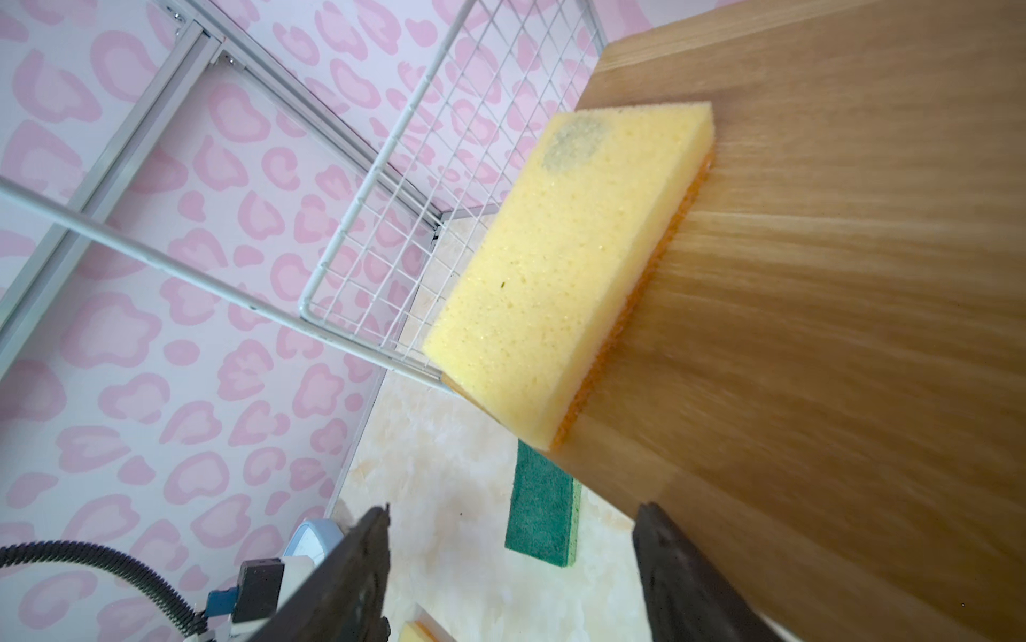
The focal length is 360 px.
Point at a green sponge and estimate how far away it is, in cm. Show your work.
Position in the image: (546, 491)
Endpoints: (511, 500), (579, 509)
Span in the image = sqrt((579 - 511)^2 + (509 - 500)^2) = 69 px
Actual span ≈ 7.2 cm
Distance = focal length * actual span / span in the image = 360 * 7.2 / 69 = 37.6 cm
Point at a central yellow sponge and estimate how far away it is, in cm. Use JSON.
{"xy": [532, 317], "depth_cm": 11.4}
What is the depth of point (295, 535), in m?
0.526
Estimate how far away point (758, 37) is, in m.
0.128
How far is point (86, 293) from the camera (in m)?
0.421
